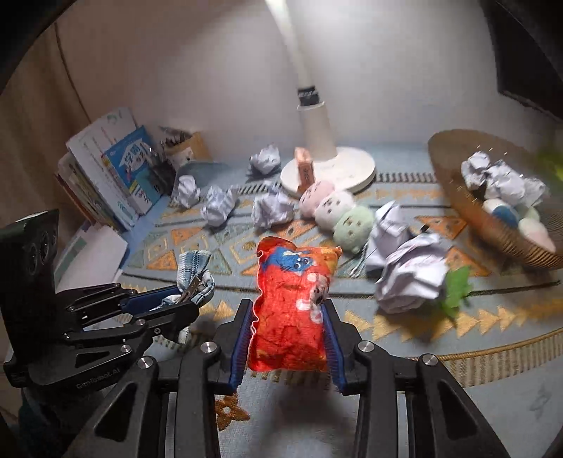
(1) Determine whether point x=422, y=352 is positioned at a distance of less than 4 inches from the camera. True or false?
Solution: false
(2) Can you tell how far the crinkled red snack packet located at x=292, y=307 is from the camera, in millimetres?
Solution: around 102 millimetres
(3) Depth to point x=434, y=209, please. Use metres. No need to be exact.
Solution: around 0.23 metres
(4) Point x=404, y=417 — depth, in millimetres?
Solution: around 104 millimetres
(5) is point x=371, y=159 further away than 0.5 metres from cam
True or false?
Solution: false
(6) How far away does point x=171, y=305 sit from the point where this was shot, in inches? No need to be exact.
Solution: around 6 inches
